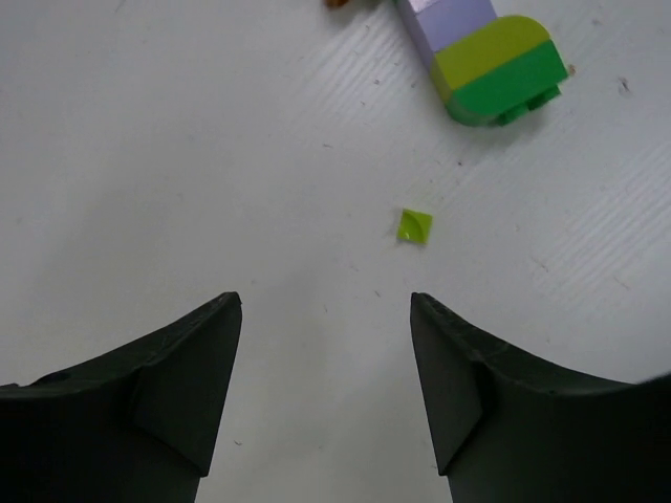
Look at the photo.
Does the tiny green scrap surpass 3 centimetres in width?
nope
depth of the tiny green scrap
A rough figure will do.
roughly 22 centimetres
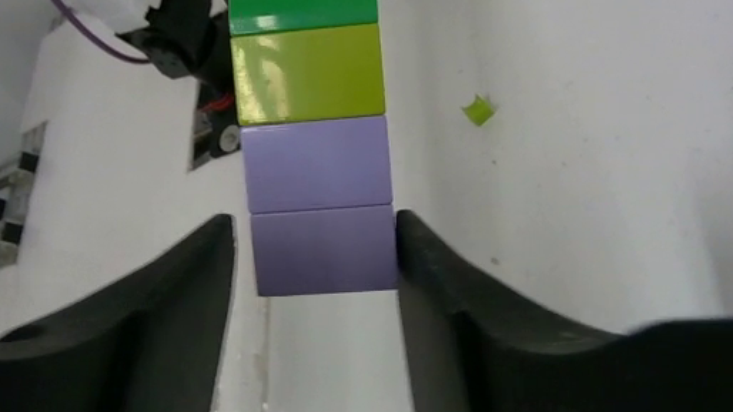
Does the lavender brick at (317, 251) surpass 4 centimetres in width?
nope
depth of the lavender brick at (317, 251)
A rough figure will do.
roughly 12 centimetres
